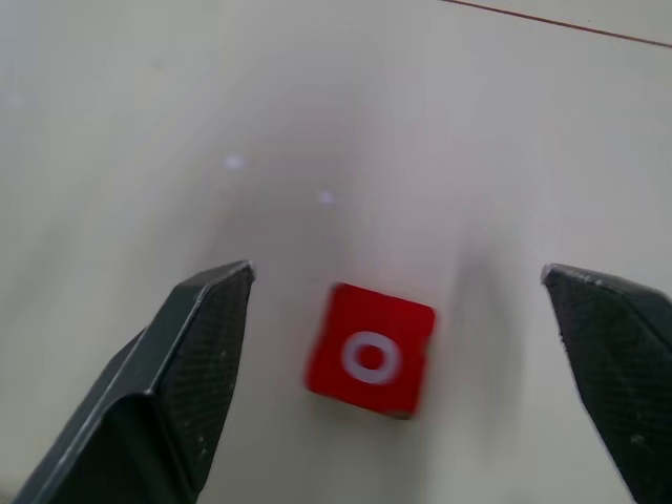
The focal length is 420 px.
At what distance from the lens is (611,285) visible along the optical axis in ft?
0.251

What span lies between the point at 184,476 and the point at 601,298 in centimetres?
7.9

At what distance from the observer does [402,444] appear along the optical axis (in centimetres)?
10.5

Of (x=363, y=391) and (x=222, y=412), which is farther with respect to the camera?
(x=363, y=391)

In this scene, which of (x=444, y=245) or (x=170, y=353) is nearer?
(x=170, y=353)

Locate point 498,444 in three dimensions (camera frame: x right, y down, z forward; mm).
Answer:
(43, 49, 105)

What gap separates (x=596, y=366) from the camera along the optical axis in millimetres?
78

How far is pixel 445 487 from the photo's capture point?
10.3cm

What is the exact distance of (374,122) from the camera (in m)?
0.143

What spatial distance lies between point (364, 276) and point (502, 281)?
0.040 meters

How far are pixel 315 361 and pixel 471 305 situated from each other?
4.7 cm

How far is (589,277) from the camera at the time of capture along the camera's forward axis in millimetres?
82

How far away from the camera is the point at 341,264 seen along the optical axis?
0.119 meters

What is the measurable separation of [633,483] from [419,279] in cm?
6.4

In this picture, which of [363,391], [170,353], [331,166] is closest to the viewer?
[170,353]

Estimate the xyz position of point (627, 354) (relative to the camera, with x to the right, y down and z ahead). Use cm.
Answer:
(5.0, 1.7, 6.9)

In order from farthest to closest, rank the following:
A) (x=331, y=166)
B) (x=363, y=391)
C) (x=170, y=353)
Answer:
(x=331, y=166) → (x=363, y=391) → (x=170, y=353)

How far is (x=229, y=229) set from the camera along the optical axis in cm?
12.6

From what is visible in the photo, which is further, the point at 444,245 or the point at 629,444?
the point at 444,245

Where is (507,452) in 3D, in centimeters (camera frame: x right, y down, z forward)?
(4.5, 5.1, 10.4)

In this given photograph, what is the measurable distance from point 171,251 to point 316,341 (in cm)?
5.3

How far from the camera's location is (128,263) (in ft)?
0.407
